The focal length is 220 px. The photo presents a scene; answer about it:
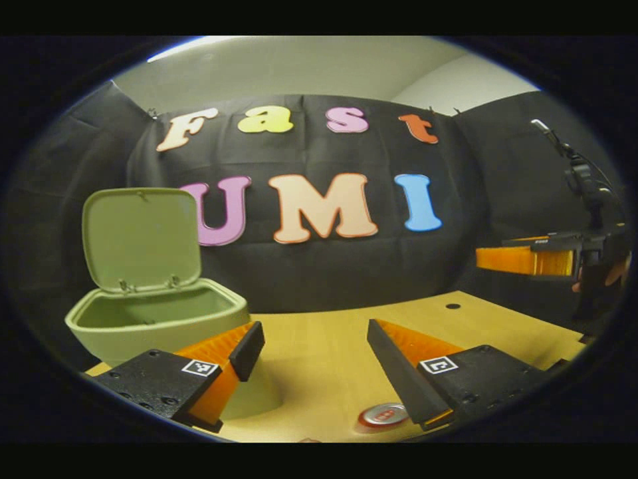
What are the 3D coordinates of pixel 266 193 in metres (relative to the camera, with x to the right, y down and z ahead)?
(-0.185, -0.187, 0.714)

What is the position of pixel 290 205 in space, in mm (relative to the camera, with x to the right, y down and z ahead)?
(-101, -137, 723)

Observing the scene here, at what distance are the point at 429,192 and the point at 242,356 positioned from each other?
0.897 m

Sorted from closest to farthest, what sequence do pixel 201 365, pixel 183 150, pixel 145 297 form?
pixel 201 365
pixel 145 297
pixel 183 150

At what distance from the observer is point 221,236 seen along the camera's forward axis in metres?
0.715

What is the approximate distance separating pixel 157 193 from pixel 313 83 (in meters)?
2.586

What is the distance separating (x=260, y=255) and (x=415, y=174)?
71.3cm

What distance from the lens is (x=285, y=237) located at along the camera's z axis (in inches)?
28.82

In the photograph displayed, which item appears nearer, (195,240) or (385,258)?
(195,240)

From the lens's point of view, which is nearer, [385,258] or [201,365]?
[201,365]

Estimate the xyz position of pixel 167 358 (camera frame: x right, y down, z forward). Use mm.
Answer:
(-72, 65, 65)

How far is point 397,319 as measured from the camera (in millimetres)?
686

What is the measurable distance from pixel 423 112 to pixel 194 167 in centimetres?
117.7

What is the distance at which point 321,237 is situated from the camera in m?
0.746

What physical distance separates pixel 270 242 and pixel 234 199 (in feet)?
0.732

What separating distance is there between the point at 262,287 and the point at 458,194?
96.3 cm

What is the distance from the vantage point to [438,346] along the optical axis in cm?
9.0

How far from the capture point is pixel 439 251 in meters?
0.798

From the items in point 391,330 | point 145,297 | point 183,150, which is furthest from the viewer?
point 183,150

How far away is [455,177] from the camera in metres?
0.793

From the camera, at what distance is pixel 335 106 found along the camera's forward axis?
84.2 cm

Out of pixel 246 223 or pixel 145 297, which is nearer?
pixel 145 297

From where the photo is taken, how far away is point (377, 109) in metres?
0.838
